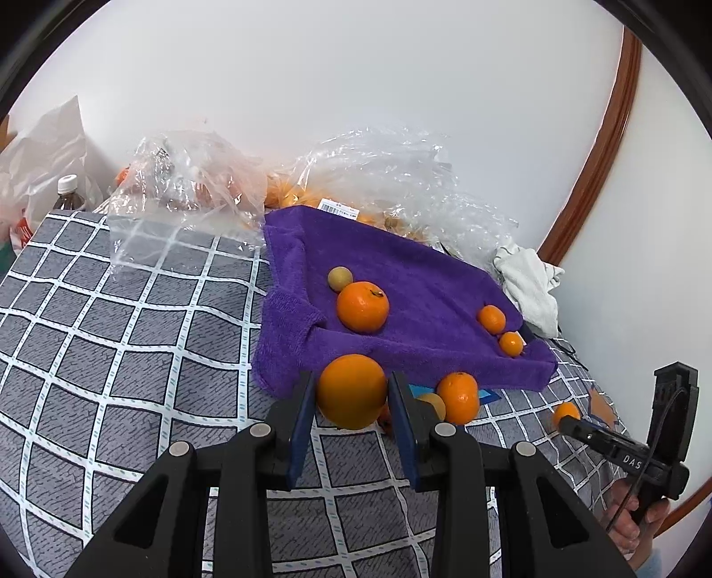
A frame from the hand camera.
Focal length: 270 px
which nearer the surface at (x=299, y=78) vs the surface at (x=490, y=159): surface at (x=299, y=78)
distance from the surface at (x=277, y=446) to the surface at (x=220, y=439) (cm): 7.1
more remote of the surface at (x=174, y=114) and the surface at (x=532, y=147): surface at (x=532, y=147)
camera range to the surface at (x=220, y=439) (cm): 11.7
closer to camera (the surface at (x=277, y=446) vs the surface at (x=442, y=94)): surface at (x=277, y=446)
